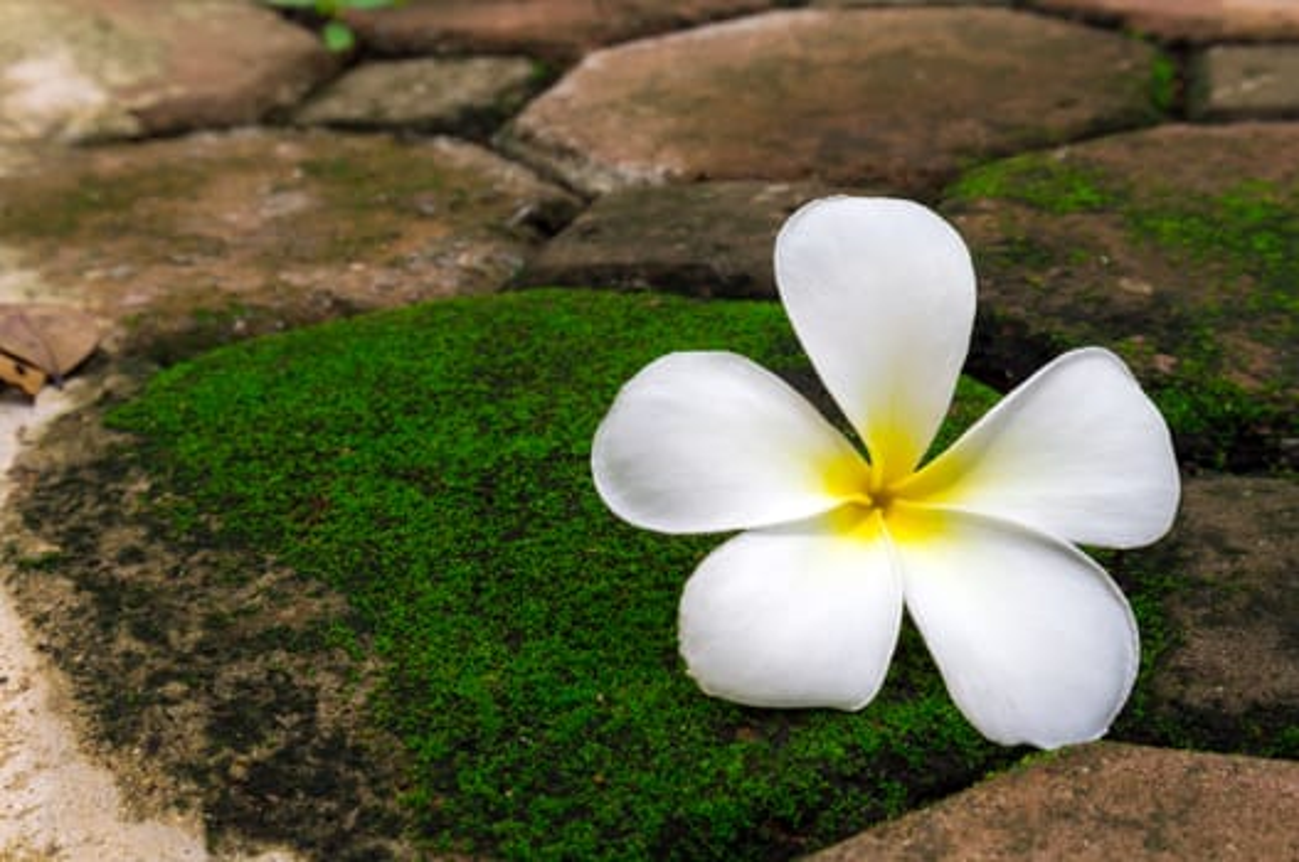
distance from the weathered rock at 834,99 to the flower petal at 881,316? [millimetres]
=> 234 mm
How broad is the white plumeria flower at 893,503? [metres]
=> 0.069 m
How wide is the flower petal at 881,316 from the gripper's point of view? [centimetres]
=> 2.3 cm
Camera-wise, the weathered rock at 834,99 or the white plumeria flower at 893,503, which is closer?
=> the white plumeria flower
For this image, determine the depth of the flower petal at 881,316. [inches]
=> 11.8 in
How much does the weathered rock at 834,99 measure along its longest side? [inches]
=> 5.7 in
